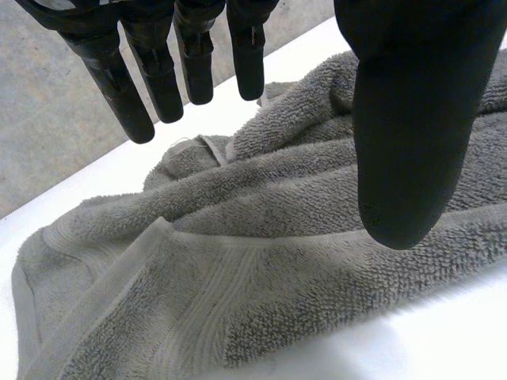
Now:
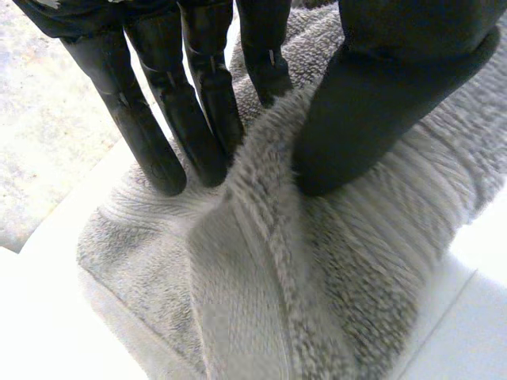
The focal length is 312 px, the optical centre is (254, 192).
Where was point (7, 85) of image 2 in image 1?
[2, 99]
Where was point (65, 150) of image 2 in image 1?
[38, 162]
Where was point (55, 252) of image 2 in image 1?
[2, 253]
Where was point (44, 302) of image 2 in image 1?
out of view
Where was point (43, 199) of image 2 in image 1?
[6, 200]
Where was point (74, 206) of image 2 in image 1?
[32, 213]
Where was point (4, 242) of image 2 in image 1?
out of view
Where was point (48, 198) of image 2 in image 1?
[11, 200]
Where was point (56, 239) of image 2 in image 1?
[6, 241]
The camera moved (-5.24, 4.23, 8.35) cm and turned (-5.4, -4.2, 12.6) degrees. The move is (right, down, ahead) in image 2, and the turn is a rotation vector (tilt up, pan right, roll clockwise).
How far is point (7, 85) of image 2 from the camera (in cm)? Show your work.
In image 1: (2, 99)
Lens distortion: small
Without the rotation = (2, 99) rotated by (5.4, 4.2, -12.6) degrees = (16, 126)
Parallax in y = 126 - 85 = 41 px
Pixels from centre = 126 - 192 = -66 px
Depth = (focal length * move down - pixels from centre * move ahead) / parallax = (312 * 4.23 - (-66) * 8.35) / 41 = (1319.76 - (-551.1)) / 41 = 1870.86 / 41 = 45.6 cm
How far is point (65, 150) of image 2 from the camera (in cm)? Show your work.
In image 1: (38, 162)
Lens distortion: small
Without the rotation = (38, 162) rotated by (5.4, 4.2, -12.6) degrees = (65, 178)
Parallax in y = 178 - 150 = 28 px
Pixels from centre = 178 - 192 = -14 px
Depth = (focal length * move down - pixels from centre * move ahead) / parallax = (312 * 4.23 - (-14) * 8.35) / 28 = (1319.76 - (-116.9)) / 28 = 1436.66 / 28 = 51.3 cm
